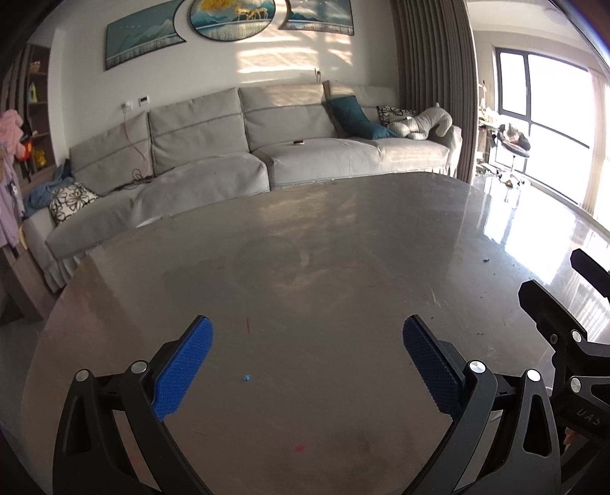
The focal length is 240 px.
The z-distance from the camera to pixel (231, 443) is 14.6 centimetres.
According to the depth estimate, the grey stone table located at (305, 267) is 34.6 centimetres from the camera.
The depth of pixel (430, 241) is 37.8 centimetres.
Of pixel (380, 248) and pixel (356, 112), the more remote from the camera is pixel (356, 112).
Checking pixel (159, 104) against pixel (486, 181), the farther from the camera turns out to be pixel (486, 181).
